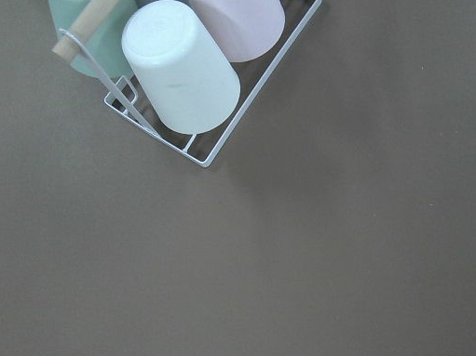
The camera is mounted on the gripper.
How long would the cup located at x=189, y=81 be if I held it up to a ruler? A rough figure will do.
0.10 metres
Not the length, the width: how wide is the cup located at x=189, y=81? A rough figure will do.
0.06 metres
